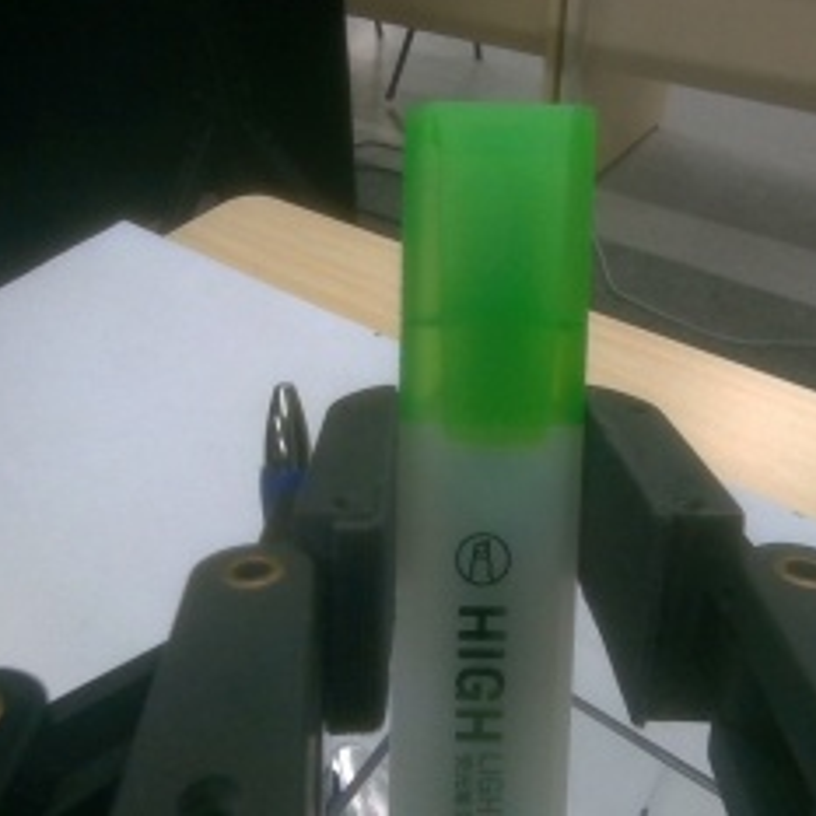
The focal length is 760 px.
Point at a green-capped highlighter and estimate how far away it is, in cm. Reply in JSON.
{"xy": [499, 159], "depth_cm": 7.7}
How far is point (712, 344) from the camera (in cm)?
140.0
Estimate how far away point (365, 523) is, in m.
0.07
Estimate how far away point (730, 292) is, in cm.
151.0
